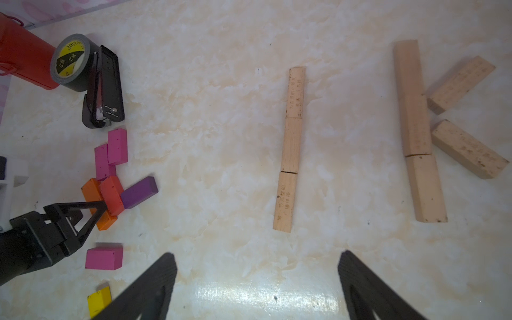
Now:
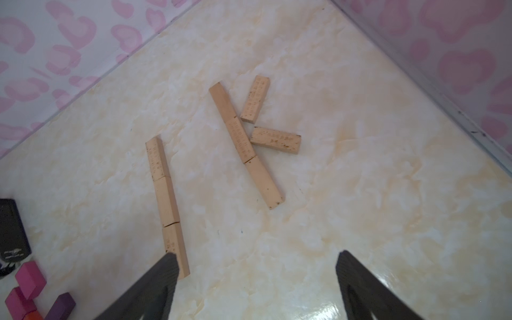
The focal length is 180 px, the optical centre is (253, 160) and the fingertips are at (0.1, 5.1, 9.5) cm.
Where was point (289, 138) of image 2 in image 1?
[490, 157]
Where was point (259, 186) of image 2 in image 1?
[419, 189]
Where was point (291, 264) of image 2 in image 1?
[415, 286]
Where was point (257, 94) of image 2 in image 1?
[467, 80]
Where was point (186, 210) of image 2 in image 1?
[309, 166]
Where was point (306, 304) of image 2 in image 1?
out of view
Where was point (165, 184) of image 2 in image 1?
[299, 127]
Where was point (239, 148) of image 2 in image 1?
[413, 134]
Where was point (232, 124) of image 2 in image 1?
[415, 101]
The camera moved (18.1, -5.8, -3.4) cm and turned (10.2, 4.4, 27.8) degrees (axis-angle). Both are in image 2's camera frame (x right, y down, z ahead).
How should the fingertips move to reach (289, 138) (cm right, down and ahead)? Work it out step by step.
Same point in image 1: (490, 157)
Lens distortion: small
Without the rotation = (490, 157) rotated by (-10.2, -4.4, -27.8) degrees = (431, 92)
Shift in x = 431 - 289 = 142 px
Pixels from centre = 431 - 253 = 178 px
Depth = (focal length * move right - pixels from centre * move ahead) / shift = (180 * 18.1 - 178 * (-3.4)) / 142 = (3258 - (-605.2)) / 142 = 3863.2 / 142 = 27.2 cm
Right of the camera ≈ 5.4 cm
Down from the camera ≈ -3.1 cm
From the fingertips = (right, down, depth) - fingertips = (5.4, -3.1, 27.2) - (0.1, 5.1, 9.5) = (5.3, -8.2, 17.7) cm
Is that point where the fingertips would close? no
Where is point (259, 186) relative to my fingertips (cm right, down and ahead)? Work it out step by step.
Same point in image 1: (419, 189)
Lens distortion: small
Without the rotation = (419, 189) rotated by (-10.2, -4.4, -27.8) degrees = (398, 144)
Shift in x = 398 - 259 = 139 px
Pixels from centre = 398 - 253 = 145 px
Depth = (focal length * move right - pixels from centre * move ahead) / shift = (180 * 18.1 - 145 * (-3.4)) / 139 = (3258 - (-493)) / 139 = 3751 / 139 = 27.0 cm
Right of the camera ≈ 0.9 cm
Down from the camera ≈ 3.6 cm
From the fingertips = (right, down, depth) - fingertips = (0.9, 3.6, 27.0) - (0.1, 5.1, 9.5) = (0.8, -1.5, 17.5) cm
Is that point where the fingertips would close? no
